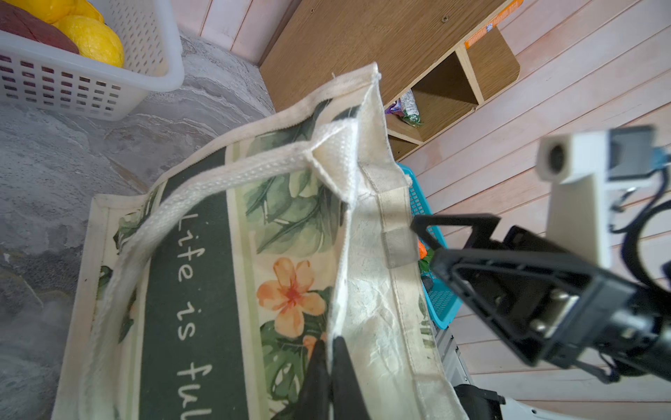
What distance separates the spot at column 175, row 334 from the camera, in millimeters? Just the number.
124
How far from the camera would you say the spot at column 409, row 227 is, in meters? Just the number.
0.241
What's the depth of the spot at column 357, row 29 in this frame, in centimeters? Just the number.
37.5
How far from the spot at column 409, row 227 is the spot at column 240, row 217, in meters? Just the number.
0.174
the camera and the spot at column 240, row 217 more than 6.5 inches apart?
no
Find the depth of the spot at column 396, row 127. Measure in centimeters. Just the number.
49.8
